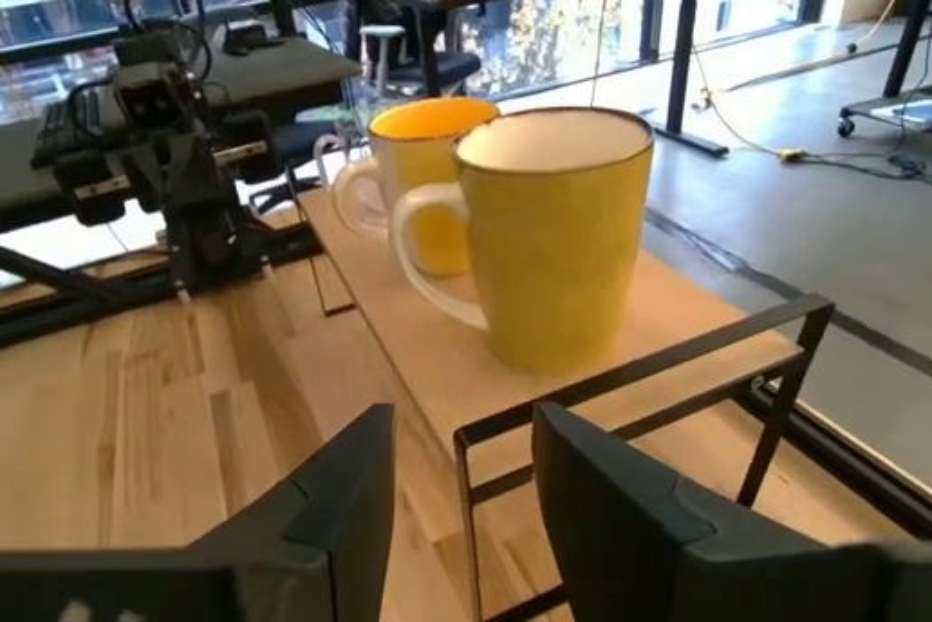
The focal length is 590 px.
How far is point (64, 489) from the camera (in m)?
0.493
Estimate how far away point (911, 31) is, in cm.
286.4
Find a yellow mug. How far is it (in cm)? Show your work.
Pixel: (551, 228)
Edge pixels: (395, 207), (636, 253)
Apparent size = sqrt((636 - 395)^2 + (253 - 207)^2) = 245 px
Real size: about 11.8 cm
Distance from the camera = focal length * real size / apparent size = 590 * 11.8 / 245 = 28.4 cm
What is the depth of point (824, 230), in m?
2.302
